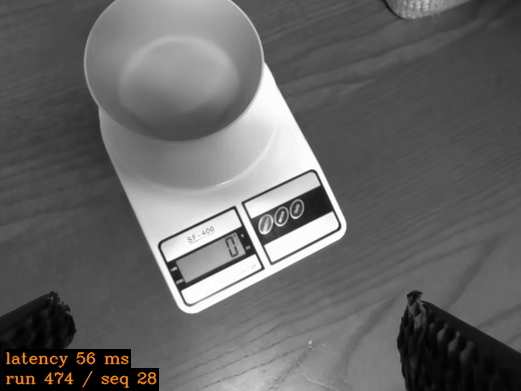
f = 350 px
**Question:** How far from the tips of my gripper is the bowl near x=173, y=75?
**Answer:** 9.0 inches, roughly.

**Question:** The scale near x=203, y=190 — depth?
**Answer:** Estimated at 10.6 inches.

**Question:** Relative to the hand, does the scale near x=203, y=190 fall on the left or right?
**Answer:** Looks like left.

